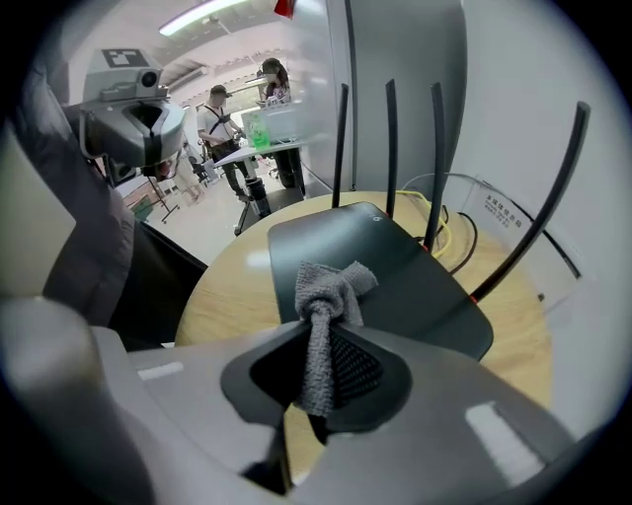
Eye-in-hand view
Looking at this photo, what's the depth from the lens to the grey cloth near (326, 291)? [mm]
approximately 109 millimeters
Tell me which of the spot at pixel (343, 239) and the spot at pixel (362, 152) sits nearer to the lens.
the spot at pixel (343, 239)
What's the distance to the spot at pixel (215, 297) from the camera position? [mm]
approximately 186 millimeters
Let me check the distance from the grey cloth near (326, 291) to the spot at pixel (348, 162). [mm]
approximately 371 millimeters
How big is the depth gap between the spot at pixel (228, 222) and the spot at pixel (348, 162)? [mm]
approximately 1464 millimeters
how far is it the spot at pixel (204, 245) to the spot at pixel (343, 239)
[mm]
approximately 1955 millimeters
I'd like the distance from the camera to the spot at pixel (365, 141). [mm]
approximately 330 millimeters
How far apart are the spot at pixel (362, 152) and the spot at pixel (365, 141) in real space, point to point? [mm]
approximately 30 millimeters
